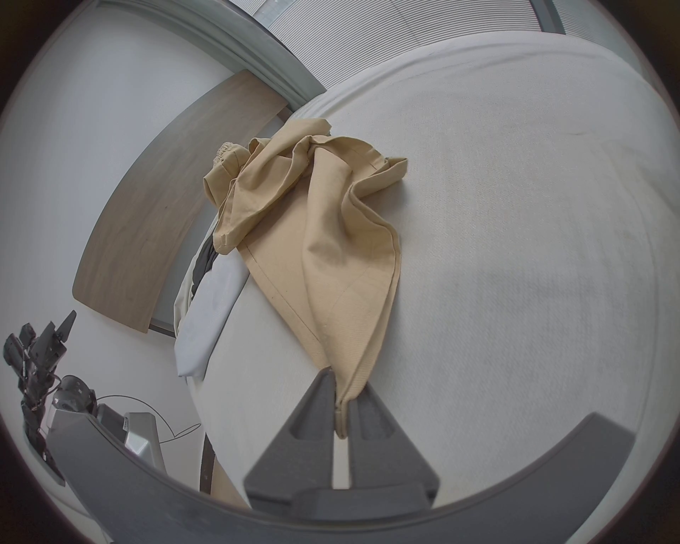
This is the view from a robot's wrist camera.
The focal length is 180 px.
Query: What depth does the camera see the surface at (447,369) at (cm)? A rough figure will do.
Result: 8 centimetres.
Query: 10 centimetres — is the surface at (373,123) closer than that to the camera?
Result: No.
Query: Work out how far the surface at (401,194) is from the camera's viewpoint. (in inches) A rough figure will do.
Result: 6 inches.
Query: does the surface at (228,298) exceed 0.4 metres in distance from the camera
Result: No.
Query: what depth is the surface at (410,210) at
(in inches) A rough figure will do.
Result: 6 inches.
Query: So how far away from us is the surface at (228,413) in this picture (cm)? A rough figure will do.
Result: 17 centimetres.
